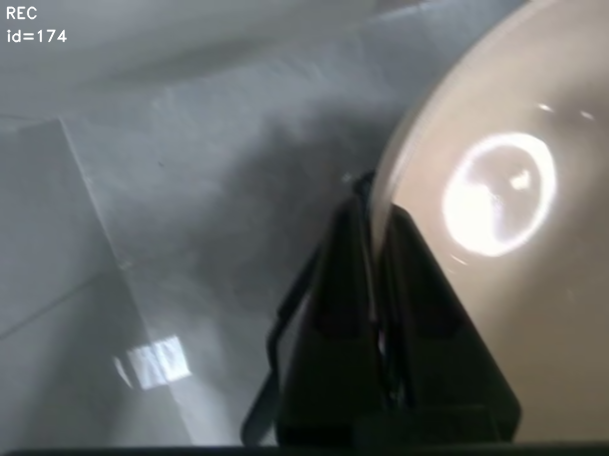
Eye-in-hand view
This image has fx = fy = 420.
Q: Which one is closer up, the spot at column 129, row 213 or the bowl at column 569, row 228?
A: The bowl at column 569, row 228
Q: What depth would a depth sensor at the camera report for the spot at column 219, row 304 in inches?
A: Approx. 27.2 in
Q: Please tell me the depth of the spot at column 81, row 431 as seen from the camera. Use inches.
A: Approx. 19.4 in
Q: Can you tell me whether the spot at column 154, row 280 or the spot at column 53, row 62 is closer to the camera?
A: The spot at column 53, row 62
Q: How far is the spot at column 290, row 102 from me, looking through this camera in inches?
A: Approx. 24.4 in
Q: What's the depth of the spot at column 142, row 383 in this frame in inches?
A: Approx. 25.5 in
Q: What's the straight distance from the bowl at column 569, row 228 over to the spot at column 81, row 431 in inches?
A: Approx. 21.5 in
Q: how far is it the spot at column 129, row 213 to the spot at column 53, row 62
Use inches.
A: Approx. 12.4 in
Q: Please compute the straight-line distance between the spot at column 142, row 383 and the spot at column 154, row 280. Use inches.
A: Approx. 6.1 in
